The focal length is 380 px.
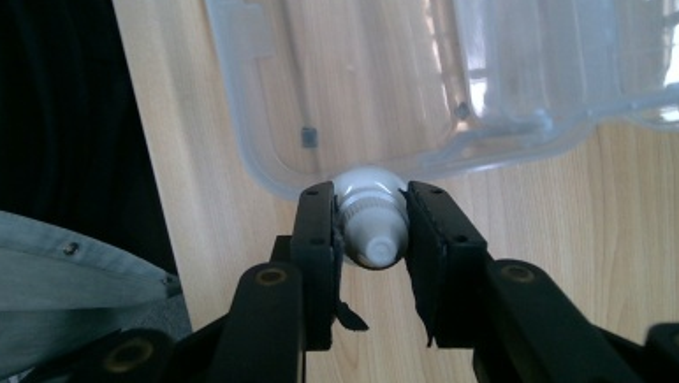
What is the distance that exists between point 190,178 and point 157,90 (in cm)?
6.7

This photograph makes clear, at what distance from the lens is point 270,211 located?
0.291m

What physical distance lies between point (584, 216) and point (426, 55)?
0.185 m

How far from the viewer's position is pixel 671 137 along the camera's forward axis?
0.310 meters

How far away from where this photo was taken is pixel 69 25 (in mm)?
275

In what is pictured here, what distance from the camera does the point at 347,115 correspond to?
0.937 feet

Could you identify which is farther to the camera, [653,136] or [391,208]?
[653,136]

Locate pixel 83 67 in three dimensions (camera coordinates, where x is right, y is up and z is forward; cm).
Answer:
(-19.2, 9.3, 28.3)

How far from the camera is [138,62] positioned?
27.0 cm

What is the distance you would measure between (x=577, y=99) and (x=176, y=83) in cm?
30.7

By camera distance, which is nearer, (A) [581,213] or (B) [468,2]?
(B) [468,2]

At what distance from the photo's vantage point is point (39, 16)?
0.851 ft

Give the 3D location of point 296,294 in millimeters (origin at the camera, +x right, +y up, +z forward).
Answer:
(-7, -17, 65)

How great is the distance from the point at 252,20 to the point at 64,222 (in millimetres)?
217

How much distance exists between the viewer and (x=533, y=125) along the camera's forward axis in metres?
0.299

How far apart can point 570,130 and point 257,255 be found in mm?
265

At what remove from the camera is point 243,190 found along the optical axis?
0.942 ft

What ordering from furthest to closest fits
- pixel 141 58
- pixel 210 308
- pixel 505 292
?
pixel 210 308 > pixel 141 58 > pixel 505 292

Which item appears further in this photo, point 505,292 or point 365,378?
point 365,378

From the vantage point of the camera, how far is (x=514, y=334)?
0.056 metres

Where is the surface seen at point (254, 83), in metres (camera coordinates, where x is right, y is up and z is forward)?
(-0.062, 0.079, 0.278)

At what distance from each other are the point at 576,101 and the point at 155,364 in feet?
1.114

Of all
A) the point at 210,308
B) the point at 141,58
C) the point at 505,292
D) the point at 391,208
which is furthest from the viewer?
the point at 210,308
